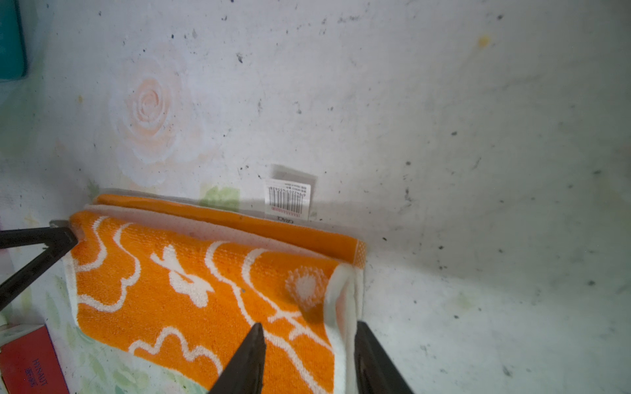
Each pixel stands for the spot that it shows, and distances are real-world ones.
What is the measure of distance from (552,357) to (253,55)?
0.705 feet

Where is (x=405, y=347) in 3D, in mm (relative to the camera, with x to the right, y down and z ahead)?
(56, 76, 128)

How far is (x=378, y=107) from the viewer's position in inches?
4.47

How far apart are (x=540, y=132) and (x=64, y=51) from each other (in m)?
0.342

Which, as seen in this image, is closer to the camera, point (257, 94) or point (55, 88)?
point (257, 94)

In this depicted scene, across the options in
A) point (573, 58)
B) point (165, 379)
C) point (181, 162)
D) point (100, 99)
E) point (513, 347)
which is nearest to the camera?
point (573, 58)

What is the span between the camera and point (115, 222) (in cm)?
16.7

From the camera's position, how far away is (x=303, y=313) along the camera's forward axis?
109 millimetres

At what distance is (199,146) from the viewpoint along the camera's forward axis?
15.8cm

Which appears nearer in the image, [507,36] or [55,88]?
[507,36]

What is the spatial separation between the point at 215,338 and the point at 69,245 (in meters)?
0.137

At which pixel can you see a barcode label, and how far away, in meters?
[288, 199], 0.139 meters

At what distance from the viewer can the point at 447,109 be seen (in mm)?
104

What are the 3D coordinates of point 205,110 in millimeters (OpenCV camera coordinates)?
(-71, -63, 151)

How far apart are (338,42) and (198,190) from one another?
0.425ft

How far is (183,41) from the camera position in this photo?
0.488 feet

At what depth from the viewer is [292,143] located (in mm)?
133

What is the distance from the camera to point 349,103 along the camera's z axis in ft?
0.388
